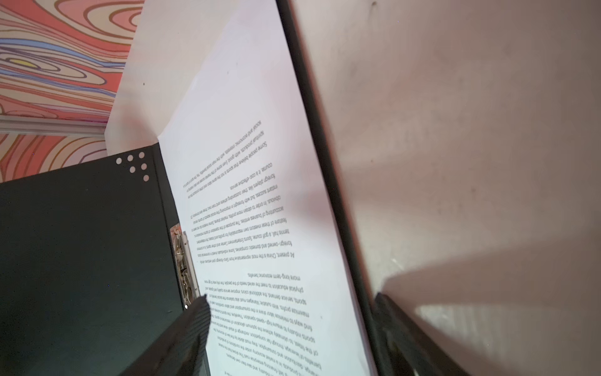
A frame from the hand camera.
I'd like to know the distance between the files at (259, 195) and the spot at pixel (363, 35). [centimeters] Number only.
9.9
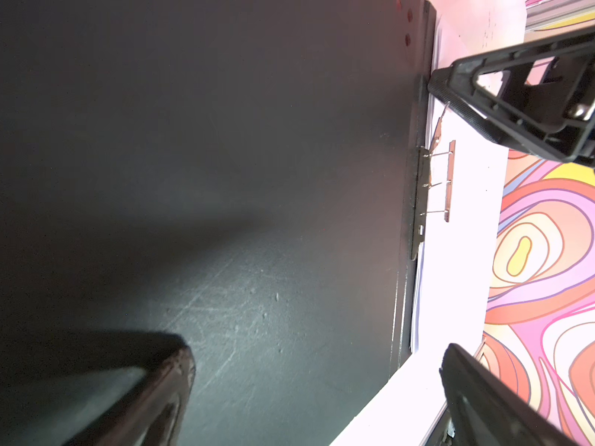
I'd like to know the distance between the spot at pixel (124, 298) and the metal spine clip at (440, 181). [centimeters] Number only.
28.0
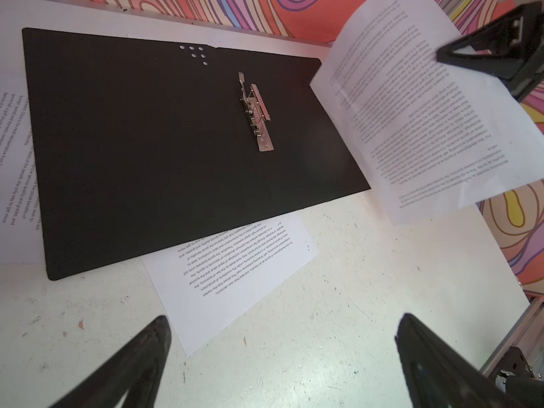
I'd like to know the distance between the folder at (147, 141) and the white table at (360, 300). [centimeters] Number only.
37.3
